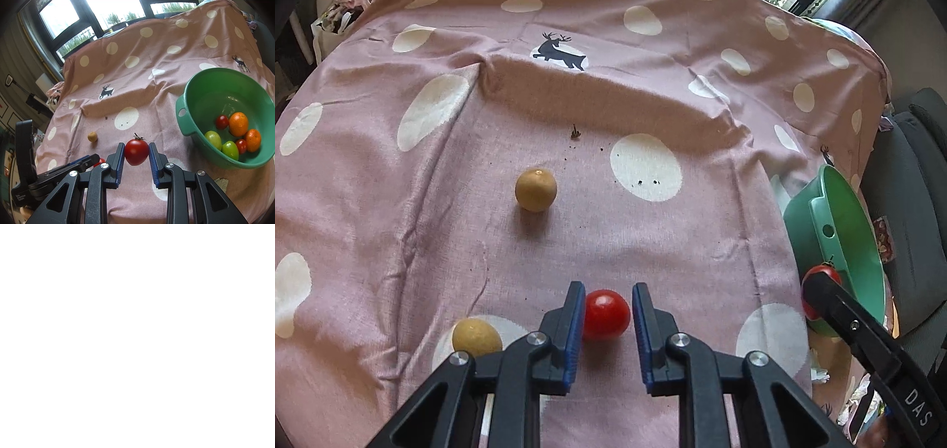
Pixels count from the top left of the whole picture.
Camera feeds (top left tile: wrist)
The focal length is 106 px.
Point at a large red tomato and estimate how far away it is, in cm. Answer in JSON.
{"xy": [136, 152], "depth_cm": 10.7}
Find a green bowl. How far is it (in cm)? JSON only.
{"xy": [181, 120], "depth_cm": 13.3}
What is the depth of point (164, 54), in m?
0.392
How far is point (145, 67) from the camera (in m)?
0.396
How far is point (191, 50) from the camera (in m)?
0.357
